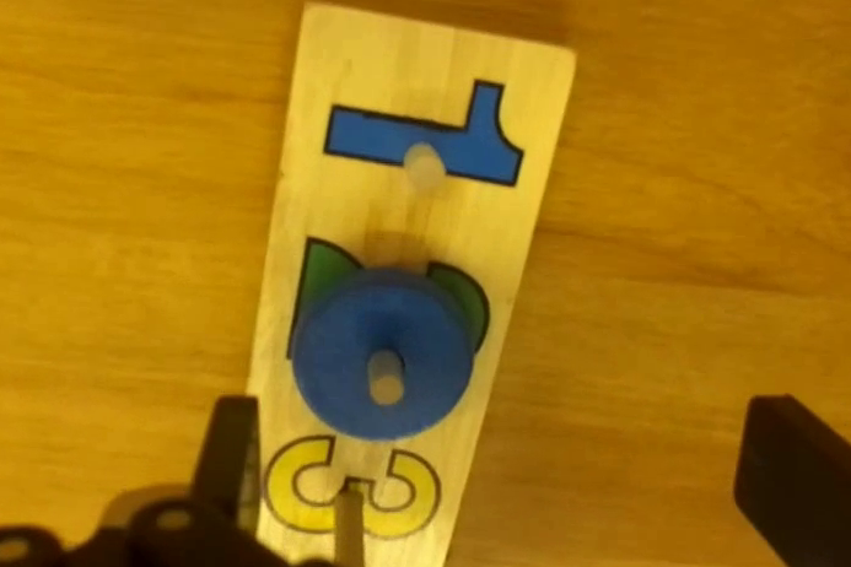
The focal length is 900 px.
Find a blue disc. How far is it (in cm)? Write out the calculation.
Pixel: (388, 313)
Endpoints: (309, 407), (457, 305)
Apparent size = sqrt((457 - 309)^2 + (407 - 305)^2) = 180 px
Real size: about 3.8 cm
Distance = focal length * real size / apparent size = 900 * 3.8 / 180 = 19.0 cm
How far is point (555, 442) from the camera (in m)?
0.218
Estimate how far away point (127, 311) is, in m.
0.203
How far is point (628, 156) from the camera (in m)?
0.191
